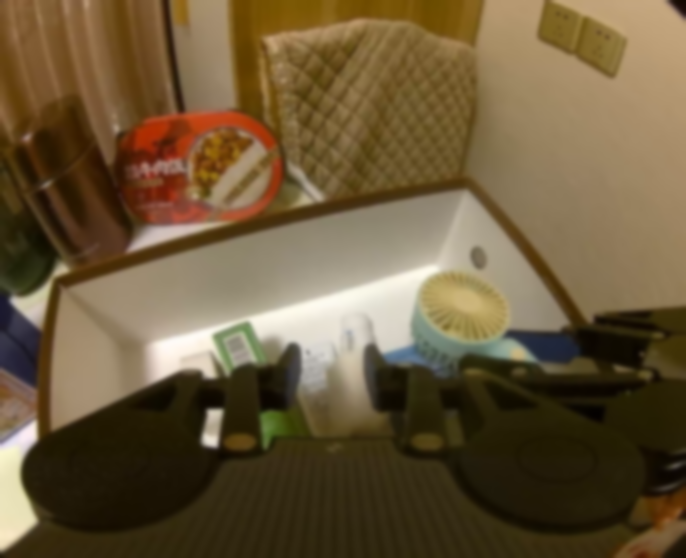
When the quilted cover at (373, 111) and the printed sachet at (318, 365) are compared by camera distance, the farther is the quilted cover.
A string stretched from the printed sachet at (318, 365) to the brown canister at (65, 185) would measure 0.30 m.
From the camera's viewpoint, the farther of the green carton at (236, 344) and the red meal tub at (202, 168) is the red meal tub.
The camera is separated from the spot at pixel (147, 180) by 0.31 m.
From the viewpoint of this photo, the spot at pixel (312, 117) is 0.40 m away.
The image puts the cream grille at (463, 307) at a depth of 0.18 m.
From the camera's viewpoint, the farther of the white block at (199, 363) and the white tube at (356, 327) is the white tube.
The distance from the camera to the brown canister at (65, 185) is 0.22 m.
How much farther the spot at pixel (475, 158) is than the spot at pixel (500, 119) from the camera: 0.11 m.
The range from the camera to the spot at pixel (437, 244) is 0.30 m.
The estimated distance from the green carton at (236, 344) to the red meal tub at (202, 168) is 0.21 m.
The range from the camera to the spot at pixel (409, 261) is 0.31 m.
